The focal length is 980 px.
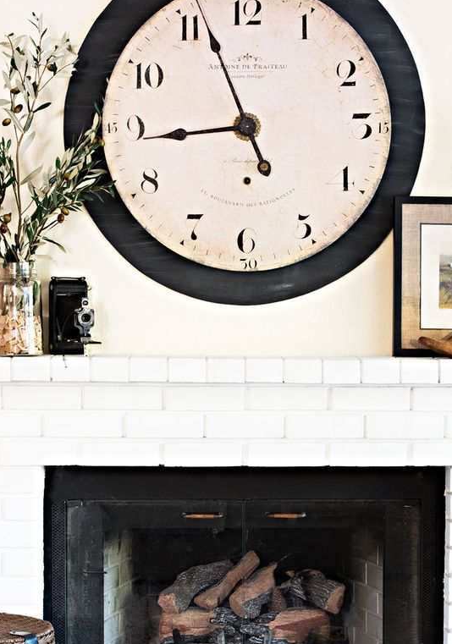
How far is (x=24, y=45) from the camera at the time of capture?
2544 millimetres

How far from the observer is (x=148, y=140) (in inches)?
100

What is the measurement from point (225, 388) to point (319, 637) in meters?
0.71

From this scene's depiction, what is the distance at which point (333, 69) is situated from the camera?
2555mm

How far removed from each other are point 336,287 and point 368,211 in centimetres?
22

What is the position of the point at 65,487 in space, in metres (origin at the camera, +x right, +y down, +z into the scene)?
(-0.41, 0.43, 2.50)

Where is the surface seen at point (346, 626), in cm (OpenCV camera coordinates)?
(32, 80, 254)

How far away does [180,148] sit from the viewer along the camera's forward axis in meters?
2.55

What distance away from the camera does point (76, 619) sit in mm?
2509

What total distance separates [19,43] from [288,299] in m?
0.95

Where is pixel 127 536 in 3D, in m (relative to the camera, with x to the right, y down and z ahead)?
(-0.26, 0.56, 2.53)

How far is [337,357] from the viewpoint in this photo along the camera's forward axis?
2.47m

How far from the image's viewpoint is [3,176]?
2.50 metres

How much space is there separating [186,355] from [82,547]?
566 millimetres

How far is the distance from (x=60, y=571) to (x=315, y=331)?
91 centimetres

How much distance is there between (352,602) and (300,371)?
653 mm

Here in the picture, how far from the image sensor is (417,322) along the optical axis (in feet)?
8.32

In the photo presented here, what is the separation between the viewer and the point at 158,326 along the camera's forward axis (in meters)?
2.56
